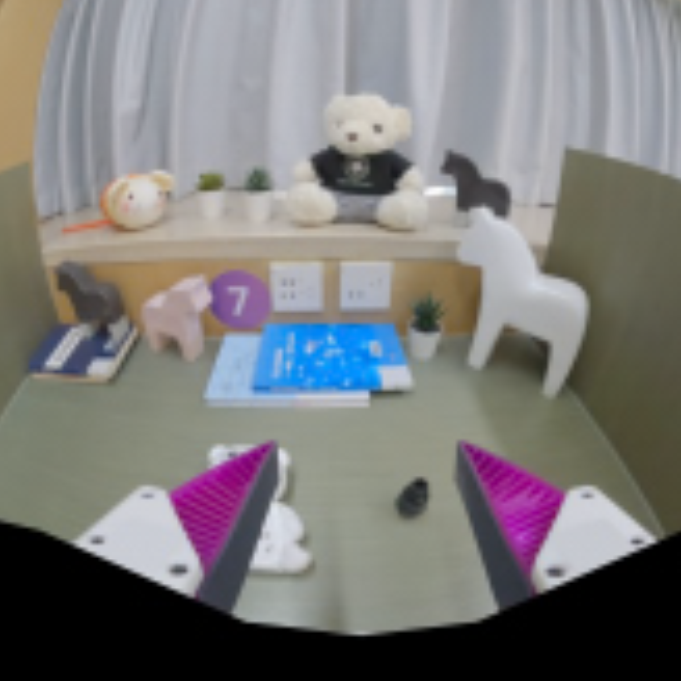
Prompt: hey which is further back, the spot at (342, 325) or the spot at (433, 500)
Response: It's the spot at (342, 325).

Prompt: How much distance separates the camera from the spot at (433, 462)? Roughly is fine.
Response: I'd say 17 inches.

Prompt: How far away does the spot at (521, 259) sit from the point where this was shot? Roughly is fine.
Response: I'd say 19 inches.

